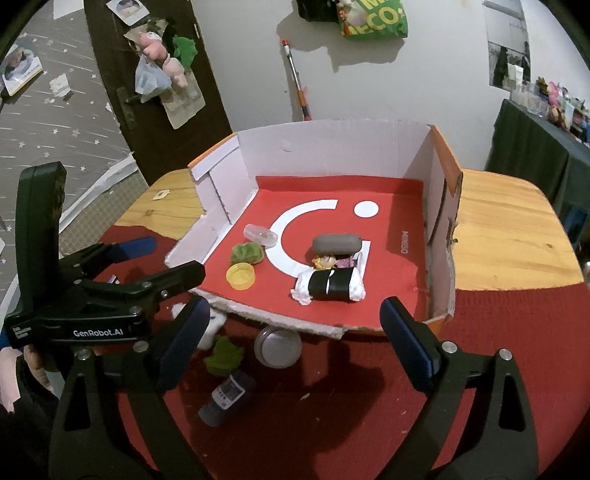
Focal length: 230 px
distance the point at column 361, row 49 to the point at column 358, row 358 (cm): 132
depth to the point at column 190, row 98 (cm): 117
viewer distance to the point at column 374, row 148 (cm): 26
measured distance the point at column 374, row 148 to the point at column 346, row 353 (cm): 24
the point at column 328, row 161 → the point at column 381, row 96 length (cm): 107
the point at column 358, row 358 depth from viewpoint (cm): 16
